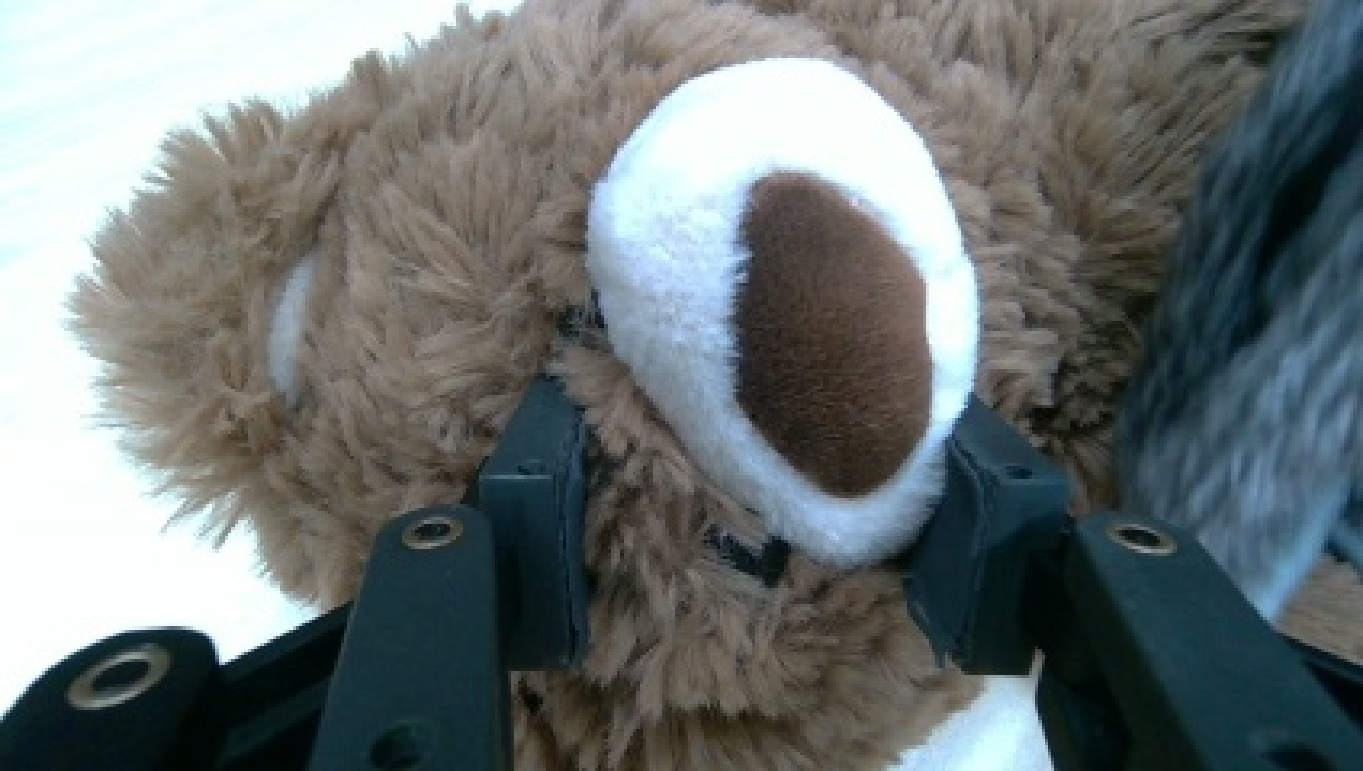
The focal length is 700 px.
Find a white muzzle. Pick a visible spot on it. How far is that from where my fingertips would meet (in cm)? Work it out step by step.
Where the fingertips would meet: pixel (745, 426), depth ~ 11.2 cm
White muzzle: pixel (708, 322), depth ~ 8.7 cm
Ahead = object depth - fingertip depth = 8.7 - 11.2 = -2.5 cm
Right of the fingertips ~ -0.7 cm
Down from the fingertips ~ -1.4 cm
Total distance = sqrt(ahead**2 + right**2 + down**2) = sqrt((-2.5)**2 + (-0.7)**2 + (-1.4)**2) = 2.9 cm
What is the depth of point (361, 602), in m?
0.060
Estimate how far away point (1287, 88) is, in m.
0.095
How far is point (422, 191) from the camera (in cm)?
10.9
